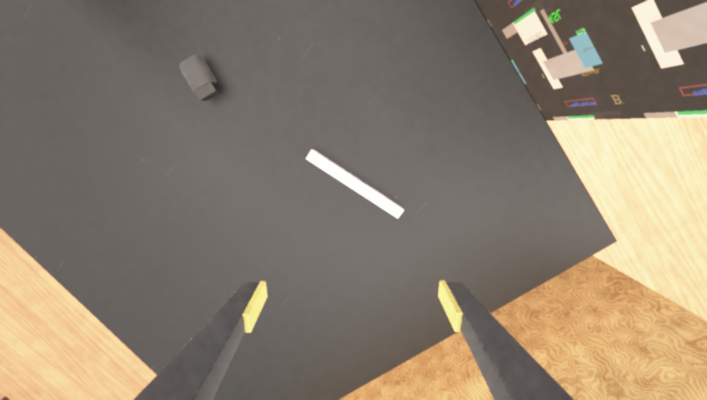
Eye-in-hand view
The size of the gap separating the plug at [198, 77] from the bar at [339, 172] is 112 mm.
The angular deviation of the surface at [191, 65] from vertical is 88 deg.
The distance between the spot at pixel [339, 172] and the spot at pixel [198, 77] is 172 mm.
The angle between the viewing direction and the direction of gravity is 15 deg.
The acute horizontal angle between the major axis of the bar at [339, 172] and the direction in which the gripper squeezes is 33 deg.
